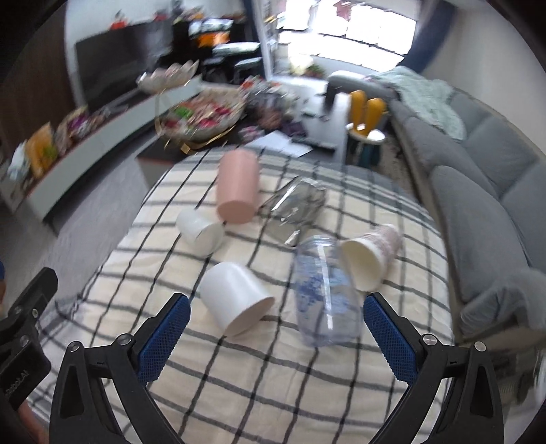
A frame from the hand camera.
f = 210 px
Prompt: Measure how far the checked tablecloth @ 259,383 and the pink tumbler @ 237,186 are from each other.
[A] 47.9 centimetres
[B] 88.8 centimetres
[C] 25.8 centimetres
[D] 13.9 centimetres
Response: C

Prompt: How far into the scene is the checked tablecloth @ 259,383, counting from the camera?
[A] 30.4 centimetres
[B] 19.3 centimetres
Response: B

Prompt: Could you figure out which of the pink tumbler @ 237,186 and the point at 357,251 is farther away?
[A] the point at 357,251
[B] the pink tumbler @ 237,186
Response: B

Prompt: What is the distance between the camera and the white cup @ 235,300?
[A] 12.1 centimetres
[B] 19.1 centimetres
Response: B

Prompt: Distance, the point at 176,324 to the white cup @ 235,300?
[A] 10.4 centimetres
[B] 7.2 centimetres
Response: A

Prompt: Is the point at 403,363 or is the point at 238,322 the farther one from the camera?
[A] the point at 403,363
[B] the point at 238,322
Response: B

